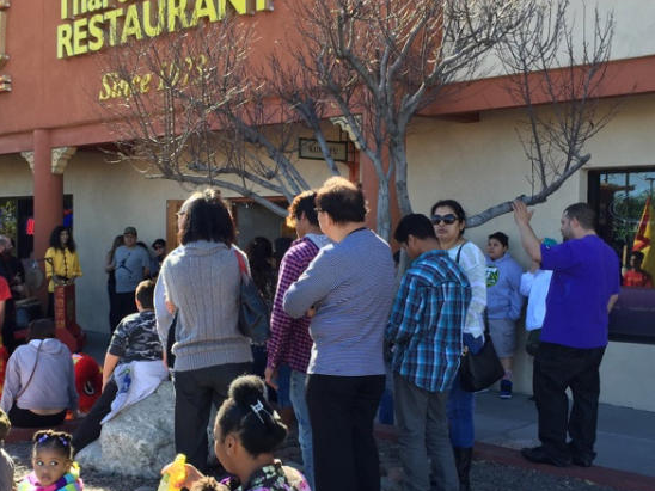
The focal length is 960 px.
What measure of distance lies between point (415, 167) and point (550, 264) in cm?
414

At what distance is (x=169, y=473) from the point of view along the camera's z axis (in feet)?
11.3

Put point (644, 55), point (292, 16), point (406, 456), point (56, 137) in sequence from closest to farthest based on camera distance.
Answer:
point (406, 456) < point (644, 55) < point (292, 16) < point (56, 137)

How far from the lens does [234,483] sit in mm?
3300

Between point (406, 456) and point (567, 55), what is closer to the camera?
point (406, 456)

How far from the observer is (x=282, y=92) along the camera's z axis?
24.2ft

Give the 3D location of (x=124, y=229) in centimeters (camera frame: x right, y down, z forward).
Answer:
(-304, -24, 1417)

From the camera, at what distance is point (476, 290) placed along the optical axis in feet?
17.7

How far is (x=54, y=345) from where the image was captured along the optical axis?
23.1 feet

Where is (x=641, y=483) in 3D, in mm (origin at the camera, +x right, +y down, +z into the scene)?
(1901, 1450, 5940)

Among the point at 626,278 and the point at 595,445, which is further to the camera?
the point at 626,278

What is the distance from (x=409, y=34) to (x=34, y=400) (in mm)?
3774

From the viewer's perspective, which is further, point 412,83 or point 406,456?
point 412,83

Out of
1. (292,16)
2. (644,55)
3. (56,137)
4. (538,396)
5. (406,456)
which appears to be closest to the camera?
(406,456)

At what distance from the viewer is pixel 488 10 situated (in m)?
6.47

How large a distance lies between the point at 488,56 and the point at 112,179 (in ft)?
25.8

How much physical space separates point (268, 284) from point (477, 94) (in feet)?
9.01

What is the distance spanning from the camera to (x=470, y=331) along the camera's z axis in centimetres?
528

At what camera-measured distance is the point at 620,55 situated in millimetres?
7983

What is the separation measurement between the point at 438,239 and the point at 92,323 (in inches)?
424

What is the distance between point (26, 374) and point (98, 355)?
220 inches

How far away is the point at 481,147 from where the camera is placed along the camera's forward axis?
31.9 ft

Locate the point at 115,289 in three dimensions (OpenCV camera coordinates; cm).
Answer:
(-294, 61, 1306)
